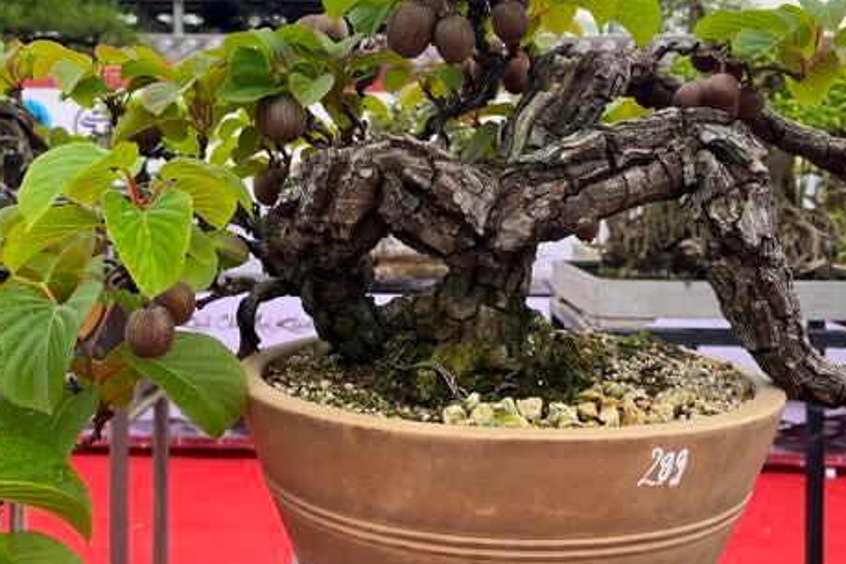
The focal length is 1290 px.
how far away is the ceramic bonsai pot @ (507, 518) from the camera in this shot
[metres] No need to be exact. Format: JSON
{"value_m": 1.01}
